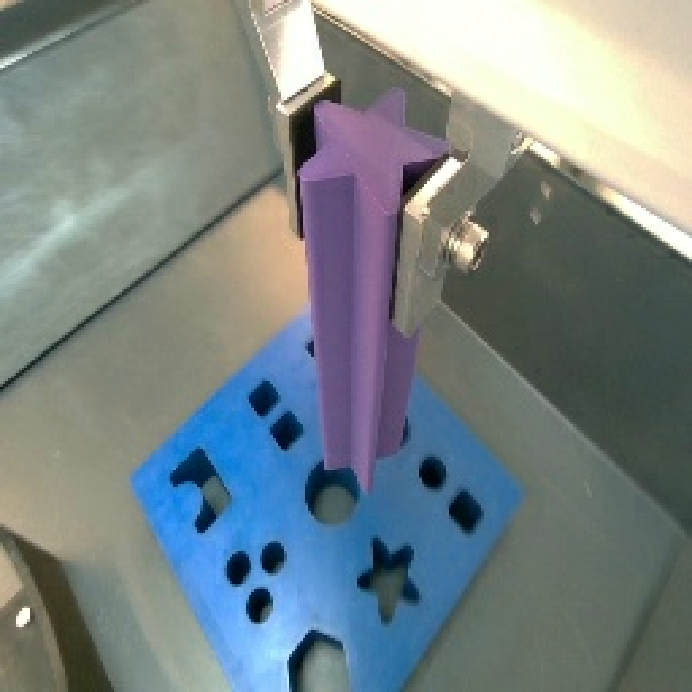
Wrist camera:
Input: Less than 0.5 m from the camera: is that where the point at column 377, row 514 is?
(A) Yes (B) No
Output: (A) Yes
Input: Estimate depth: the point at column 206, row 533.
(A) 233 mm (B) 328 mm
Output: (B) 328 mm
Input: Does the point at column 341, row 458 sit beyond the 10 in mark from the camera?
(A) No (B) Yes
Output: (A) No
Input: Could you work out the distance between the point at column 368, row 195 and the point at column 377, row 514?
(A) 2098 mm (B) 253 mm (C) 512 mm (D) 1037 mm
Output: (B) 253 mm
